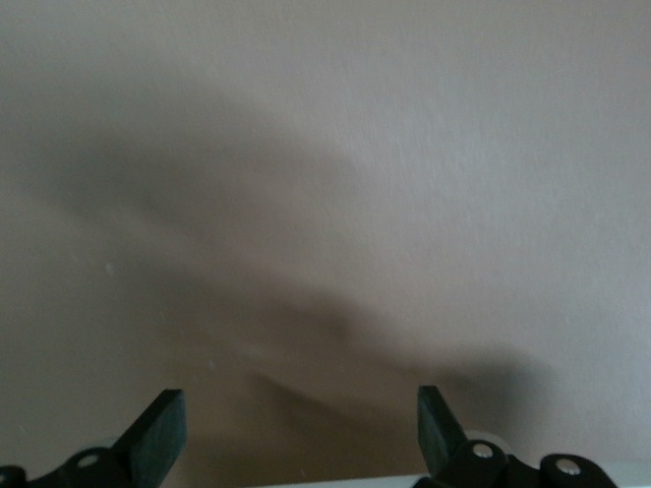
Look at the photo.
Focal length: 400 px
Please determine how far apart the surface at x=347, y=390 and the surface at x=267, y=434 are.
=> 4.8 centimeters
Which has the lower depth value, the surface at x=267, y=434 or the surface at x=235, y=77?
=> the surface at x=235, y=77
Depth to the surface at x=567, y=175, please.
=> 17.8 centimeters
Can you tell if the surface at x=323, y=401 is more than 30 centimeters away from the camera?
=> no
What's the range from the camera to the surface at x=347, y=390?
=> 20.0 centimeters
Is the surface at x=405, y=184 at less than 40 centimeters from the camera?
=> yes
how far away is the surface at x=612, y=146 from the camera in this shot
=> 17.6 centimeters
